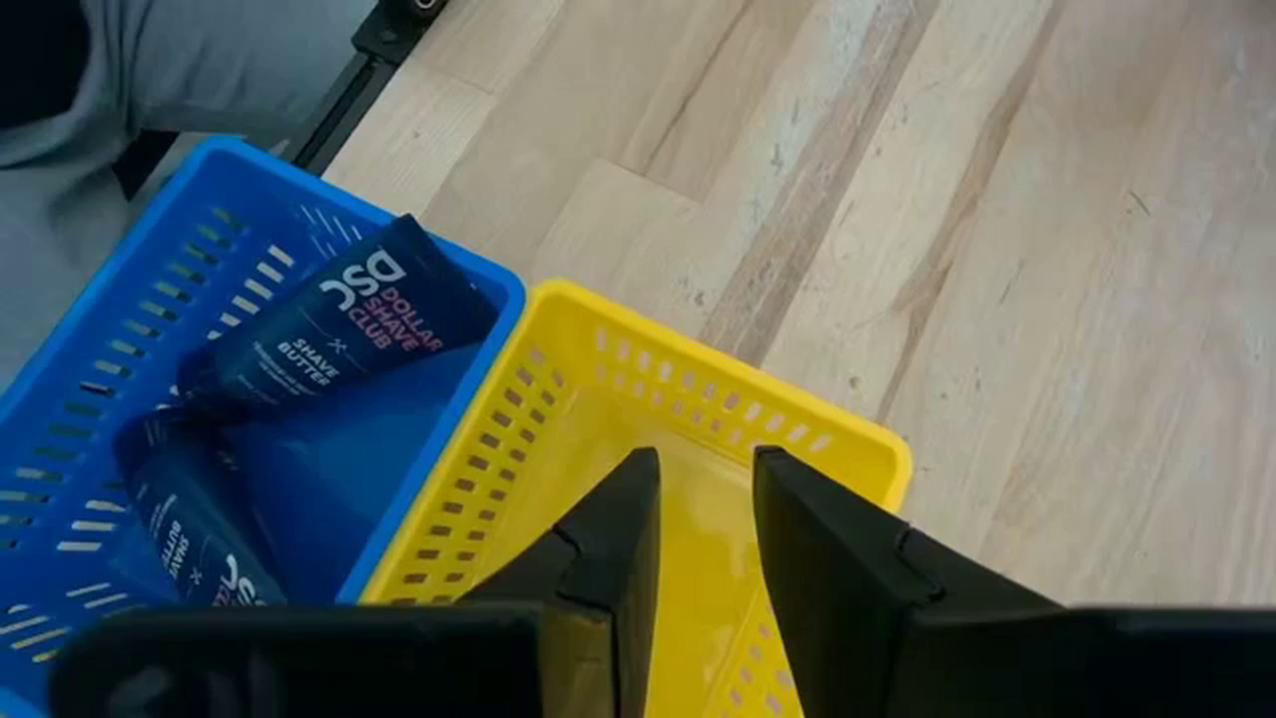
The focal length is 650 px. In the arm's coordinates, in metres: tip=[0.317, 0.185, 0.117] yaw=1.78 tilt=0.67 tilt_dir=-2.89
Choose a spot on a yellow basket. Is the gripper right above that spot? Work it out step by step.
Yellow basket: at (658, 401)
Where the gripper would land: (684, 522)
Error right in the image: about -0.008 m
Error up in the image: about 0.038 m
Image right, in the arm's axes = (cos(yaw), sin(yaw)) = (cos(1.78), sin(1.78)) = (-0.208, 0.978)
Image up, in the arm's axes = (-sin(yaw), cos(yaw)) = (-0.978, -0.208)
Move = error right * image right + error up * image up = -0.008 * (-0.208, 0.978) + 0.038 * (-0.978, -0.208) = (-0.035, -0.016) m
Target = tip + move = (0.317, 0.185) + (-0.035, -0.016) = (0.282, 0.169) m
Distance to move = sqrt((-0.035)^2 + (-0.016)^2) = 0.038 m
Lined up (within 0.02 m)? 0.038 >= 0.02, so no
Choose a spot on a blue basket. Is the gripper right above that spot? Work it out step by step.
Blue basket: at (140, 300)
Where the gripper would land: (684, 522)
Error right in the image: about -0.161 m
Error up in the image: about 0.060 m
Image right, in the arm's axes = (cos(yaw), sin(yaw)) = (cos(1.78), sin(1.78)) = (-0.208, 0.978)
Image up, in the arm's axes = (-sin(yaw), cos(yaw)) = (-0.978, -0.208)
Move = error right * image right + error up * image up = -0.161 * (-0.208, 0.978) + 0.060 * (-0.978, -0.208) = (-0.025, -0.170) m
Target = tip + move = (0.317, 0.185) + (-0.025, -0.170) = (0.292, 0.015) m
Distance to move = sqrt((-0.025)^2 + (-0.170)^2) = 0.172 m
Lined up (within 0.02 m)? 0.172 >= 0.02, so no
